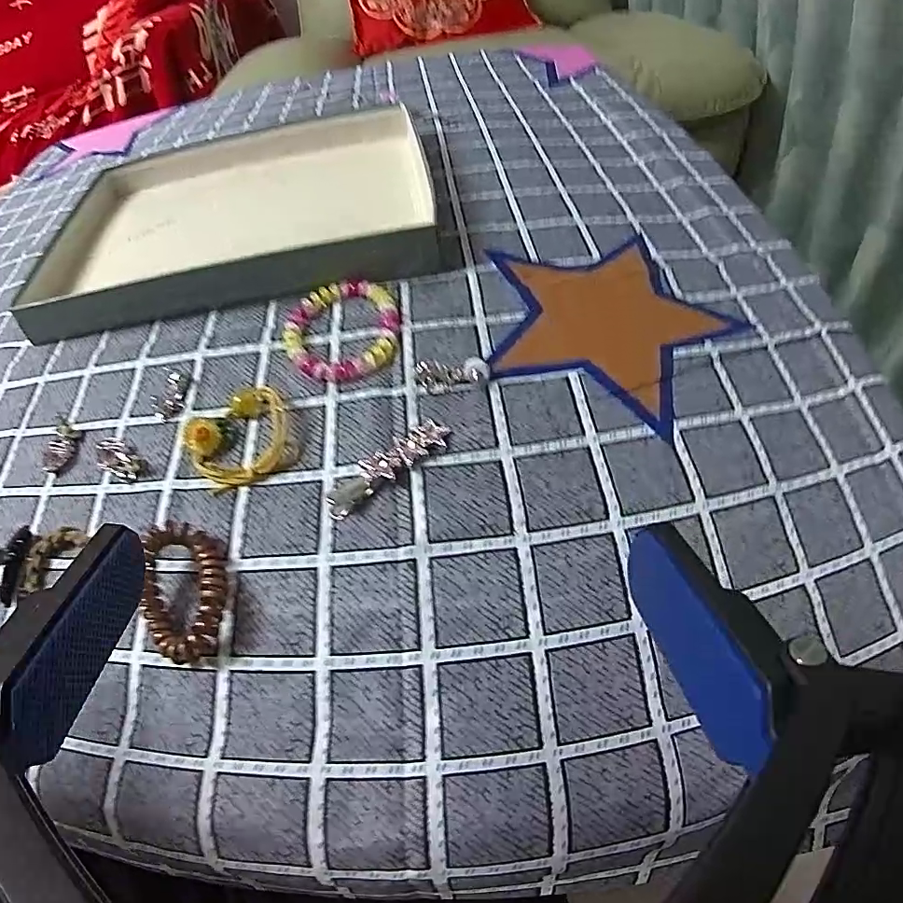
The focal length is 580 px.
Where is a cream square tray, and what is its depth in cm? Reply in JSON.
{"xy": [298, 207], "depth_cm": 41.3}
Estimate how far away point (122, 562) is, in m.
0.10
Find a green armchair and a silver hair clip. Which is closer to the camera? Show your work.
Green armchair: pixel (687, 68), depth ≈ 76.0 cm
Silver hair clip: pixel (381, 468), depth ≈ 24.5 cm
Depths: 24.5 < 76.0
Answer: silver hair clip
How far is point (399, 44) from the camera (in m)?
1.06
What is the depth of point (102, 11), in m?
1.34
